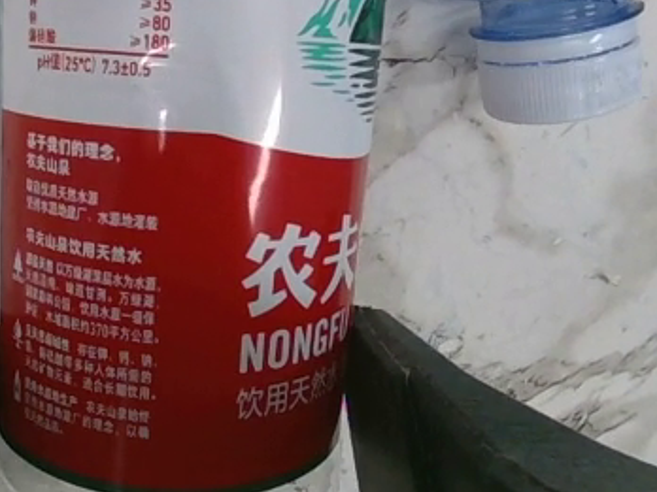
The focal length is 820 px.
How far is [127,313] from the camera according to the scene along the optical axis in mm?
110

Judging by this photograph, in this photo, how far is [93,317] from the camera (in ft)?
0.364

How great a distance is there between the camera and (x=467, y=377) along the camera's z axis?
0.365ft

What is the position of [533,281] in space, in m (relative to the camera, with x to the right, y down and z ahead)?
(0.055, 0.010, 0.236)

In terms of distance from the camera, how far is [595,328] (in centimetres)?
25.4

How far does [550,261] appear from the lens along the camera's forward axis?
0.777 feet

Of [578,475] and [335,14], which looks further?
[335,14]

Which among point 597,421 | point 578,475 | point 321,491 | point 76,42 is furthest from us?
point 597,421

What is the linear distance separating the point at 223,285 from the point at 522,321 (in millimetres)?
144

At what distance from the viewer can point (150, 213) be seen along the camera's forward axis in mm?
107

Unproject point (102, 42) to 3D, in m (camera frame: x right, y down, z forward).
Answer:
(-0.029, -0.026, 0.103)

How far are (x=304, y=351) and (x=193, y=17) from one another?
51 millimetres

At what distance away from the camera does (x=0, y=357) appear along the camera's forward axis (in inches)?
4.97

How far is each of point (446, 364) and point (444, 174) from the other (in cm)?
10.0

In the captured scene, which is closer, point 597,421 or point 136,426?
point 136,426

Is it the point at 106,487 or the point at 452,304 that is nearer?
the point at 106,487

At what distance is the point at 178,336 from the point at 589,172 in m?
0.157

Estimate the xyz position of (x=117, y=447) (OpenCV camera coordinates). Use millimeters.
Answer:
(-30, 29, 114)

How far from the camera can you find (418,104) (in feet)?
0.657

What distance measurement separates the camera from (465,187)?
0.704 feet

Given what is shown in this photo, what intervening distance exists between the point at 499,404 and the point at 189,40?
0.059 meters

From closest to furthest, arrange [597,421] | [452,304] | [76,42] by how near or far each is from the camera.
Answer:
[76,42] → [452,304] → [597,421]

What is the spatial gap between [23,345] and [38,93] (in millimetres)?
38
